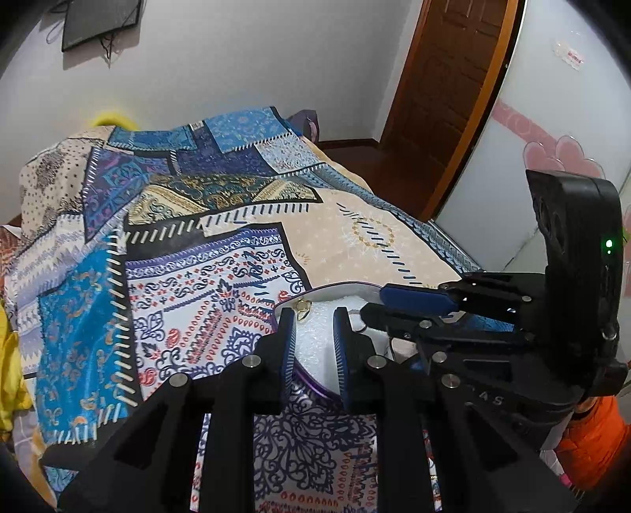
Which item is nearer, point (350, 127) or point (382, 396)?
point (382, 396)

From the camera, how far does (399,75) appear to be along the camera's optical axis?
1.508m

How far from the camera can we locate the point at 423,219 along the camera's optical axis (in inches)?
48.99

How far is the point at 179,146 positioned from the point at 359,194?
1.574ft

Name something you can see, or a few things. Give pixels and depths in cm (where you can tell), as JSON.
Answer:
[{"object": "gold ring", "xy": [302, 306]}, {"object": "wooden door", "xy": [453, 91], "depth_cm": 121.9}]

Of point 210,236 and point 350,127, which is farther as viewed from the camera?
point 350,127

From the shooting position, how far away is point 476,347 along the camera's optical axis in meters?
0.096

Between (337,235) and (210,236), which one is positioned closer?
(210,236)

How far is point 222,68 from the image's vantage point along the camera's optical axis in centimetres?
91.6

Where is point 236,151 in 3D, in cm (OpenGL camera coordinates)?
(-19.4, 24.8, -53.0)

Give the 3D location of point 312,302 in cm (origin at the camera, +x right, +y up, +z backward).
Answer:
(-0.3, -3.9, -19.2)

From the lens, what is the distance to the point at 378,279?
24.0 cm

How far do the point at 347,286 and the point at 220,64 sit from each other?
132.8 cm

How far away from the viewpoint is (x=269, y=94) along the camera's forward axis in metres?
1.203

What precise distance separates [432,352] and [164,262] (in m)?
0.220

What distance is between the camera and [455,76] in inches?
45.10

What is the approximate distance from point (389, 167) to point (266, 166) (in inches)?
64.38

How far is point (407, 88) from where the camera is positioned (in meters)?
1.514
